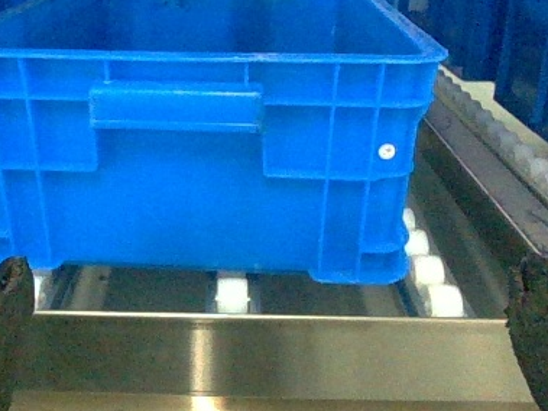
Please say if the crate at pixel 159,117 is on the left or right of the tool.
left
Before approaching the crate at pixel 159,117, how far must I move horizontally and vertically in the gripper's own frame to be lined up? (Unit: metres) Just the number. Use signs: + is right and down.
[-0.04, 0.09]
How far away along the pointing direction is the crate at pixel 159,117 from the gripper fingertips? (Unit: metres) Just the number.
0.23
